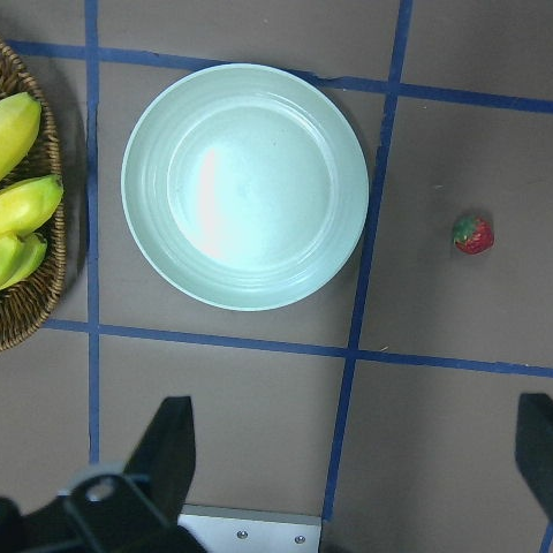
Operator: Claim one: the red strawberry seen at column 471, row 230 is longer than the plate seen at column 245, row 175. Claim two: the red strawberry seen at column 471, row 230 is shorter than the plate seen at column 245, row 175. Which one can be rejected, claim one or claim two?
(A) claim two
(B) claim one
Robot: B
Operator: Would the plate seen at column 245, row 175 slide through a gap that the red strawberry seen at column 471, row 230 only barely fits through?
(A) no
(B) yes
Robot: A
